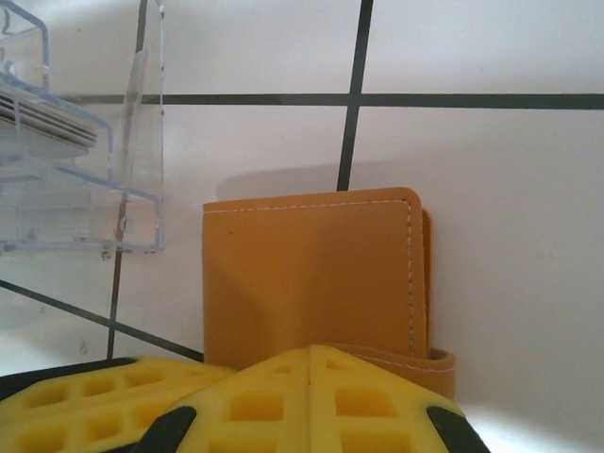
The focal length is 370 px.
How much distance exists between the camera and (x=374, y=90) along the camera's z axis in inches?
4.55

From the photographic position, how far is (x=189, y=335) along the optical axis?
5.84 inches

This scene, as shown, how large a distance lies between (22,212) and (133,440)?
6.43 inches

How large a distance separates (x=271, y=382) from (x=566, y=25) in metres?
0.11

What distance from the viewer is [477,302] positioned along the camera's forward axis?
10.4 cm

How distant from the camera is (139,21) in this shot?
0.513 ft

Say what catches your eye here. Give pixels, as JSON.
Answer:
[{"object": "clear plastic tray", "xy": [86, 142]}]

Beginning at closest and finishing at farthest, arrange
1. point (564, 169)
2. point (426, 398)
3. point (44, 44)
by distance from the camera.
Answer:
point (426, 398) → point (564, 169) → point (44, 44)

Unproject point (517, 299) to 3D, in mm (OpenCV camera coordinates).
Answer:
(59, 19, 100)

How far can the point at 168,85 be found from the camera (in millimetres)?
151

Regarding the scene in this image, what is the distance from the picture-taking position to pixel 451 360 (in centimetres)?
9.4

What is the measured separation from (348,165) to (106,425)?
9.7cm

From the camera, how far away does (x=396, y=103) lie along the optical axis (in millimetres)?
113

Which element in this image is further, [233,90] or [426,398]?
[233,90]

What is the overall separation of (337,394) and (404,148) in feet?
0.24

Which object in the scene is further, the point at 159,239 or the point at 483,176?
the point at 159,239

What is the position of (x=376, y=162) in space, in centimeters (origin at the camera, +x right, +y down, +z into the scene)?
(2.3, -2.1, 11.6)

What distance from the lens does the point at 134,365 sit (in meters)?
0.11
